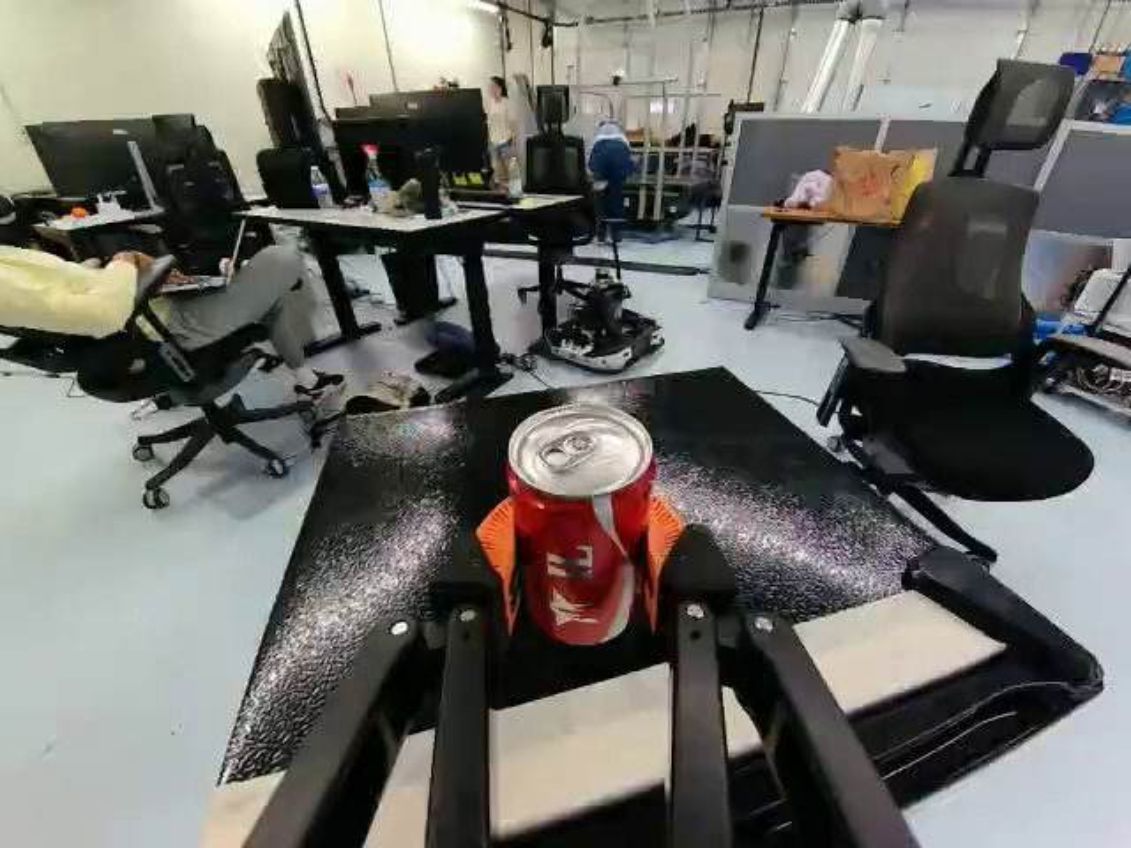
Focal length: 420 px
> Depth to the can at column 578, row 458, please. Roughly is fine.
roughly 16 cm
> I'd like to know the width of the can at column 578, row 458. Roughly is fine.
roughly 5 cm
